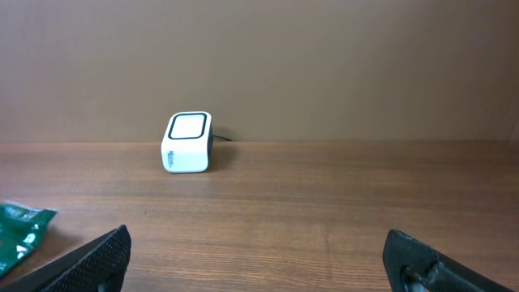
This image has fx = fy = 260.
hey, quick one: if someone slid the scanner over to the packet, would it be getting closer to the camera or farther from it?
closer

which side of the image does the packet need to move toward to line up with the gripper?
right

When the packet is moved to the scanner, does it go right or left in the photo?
right

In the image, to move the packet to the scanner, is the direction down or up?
up

